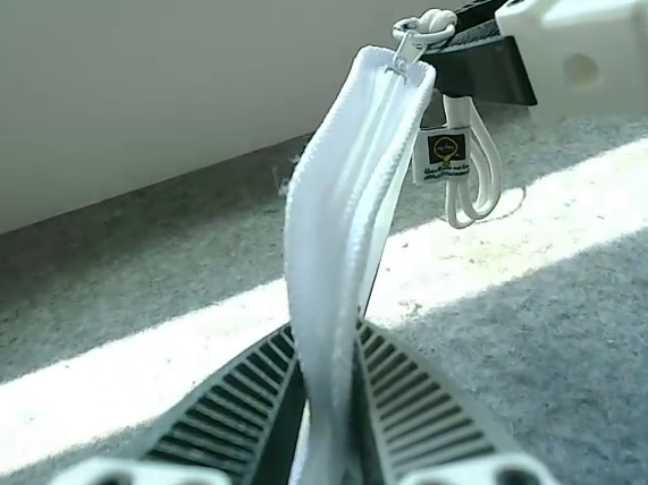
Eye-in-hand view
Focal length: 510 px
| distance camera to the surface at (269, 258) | 39.3 centimeters |
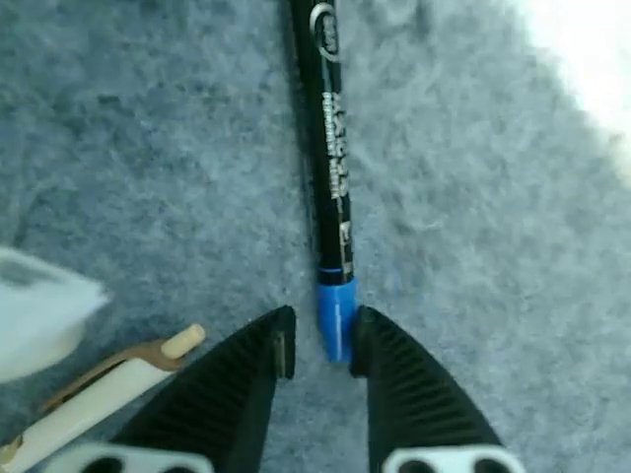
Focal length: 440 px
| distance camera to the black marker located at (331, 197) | 10.9 centimeters |
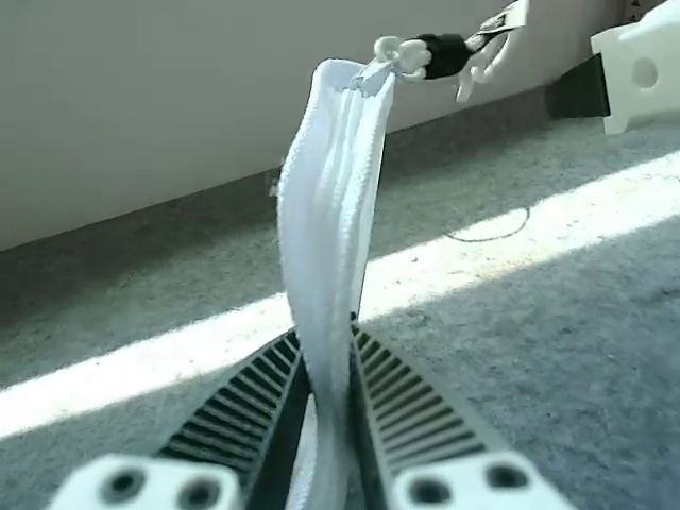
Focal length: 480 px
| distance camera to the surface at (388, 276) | 35.5 centimeters |
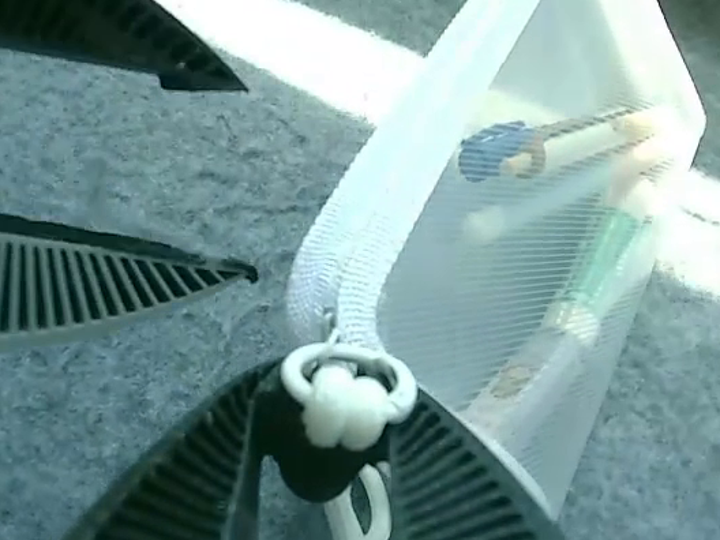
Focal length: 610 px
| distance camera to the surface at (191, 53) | 12.5 centimeters |
